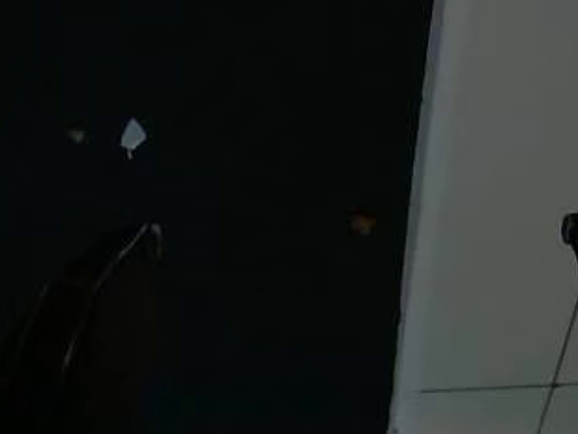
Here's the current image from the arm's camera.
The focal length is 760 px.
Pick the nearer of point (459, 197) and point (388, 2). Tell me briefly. Should be point (388, 2).
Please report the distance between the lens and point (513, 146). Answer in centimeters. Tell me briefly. Looks like 70.8 centimeters.
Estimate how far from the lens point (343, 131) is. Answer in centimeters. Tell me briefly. Its depth is about 68.5 centimeters.
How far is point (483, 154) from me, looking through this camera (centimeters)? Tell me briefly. Depth: 71.0 centimeters.
